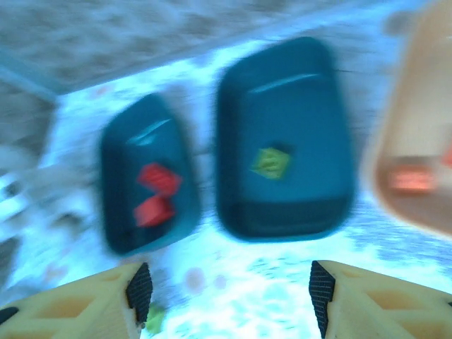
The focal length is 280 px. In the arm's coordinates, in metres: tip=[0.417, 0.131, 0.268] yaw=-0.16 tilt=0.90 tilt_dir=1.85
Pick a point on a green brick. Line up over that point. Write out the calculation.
Green brick: pixel (270, 162)
Going straight down, the gripper lands at: (339, 269)
Gap right in the picture ≈ -0.063 m
Gap up in the picture ≈ 0.132 m
Picture right, in the arm's axes = (cos(yaw), sin(yaw)) = (cos(-0.16), sin(-0.16)) = (0.987, -0.159)
Picture up, in the arm's axes = (-sin(yaw), cos(yaw)) = (0.159, 0.987)
Move = gap right × picture right + gap up × picture up = -0.063 × (0.987, -0.159) + 0.132 × (0.159, 0.987) = (-0.041, 0.140) m
Target = tip + move = (0.417, 0.131) + (-0.041, 0.140) = (0.376, 0.271) m
Length of the move = √((-0.041)² + 0.140²) = 0.146 m
Already lined up (within 0.02 m)? 0.146 ≥ 0.02, so no
